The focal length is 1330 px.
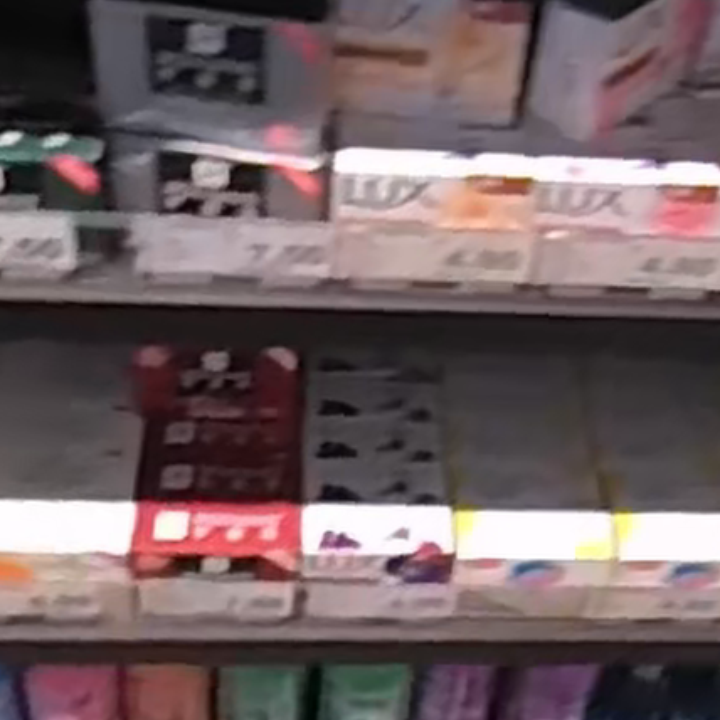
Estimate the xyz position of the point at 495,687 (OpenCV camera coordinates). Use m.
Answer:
(0.096, 0.233, 0.946)

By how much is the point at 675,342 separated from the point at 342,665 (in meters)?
0.324

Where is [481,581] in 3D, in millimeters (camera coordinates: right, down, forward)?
(73, 133, 797)

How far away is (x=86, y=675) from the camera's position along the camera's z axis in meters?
0.884

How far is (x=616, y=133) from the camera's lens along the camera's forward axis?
24.49 inches

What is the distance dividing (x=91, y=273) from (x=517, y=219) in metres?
0.201

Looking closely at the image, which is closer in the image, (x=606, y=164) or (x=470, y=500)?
(x=606, y=164)

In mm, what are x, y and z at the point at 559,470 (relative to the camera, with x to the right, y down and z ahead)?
(127, 70, 843)

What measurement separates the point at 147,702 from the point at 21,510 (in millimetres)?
215

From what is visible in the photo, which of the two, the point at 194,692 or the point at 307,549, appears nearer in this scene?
the point at 307,549

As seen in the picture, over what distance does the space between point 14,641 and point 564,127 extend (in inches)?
18.28

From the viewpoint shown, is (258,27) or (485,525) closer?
(258,27)

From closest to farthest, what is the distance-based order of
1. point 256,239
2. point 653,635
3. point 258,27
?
point 258,27 < point 256,239 < point 653,635

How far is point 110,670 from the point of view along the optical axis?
89.2cm

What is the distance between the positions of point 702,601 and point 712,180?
320 mm

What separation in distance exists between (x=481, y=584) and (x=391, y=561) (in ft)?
0.196

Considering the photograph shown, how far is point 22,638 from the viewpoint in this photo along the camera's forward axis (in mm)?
815

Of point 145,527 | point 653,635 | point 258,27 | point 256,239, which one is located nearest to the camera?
point 258,27

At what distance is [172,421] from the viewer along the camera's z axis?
0.828 meters

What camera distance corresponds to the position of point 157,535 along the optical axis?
770 mm

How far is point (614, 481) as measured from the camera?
839mm

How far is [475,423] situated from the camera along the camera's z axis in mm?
855

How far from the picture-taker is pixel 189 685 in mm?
917
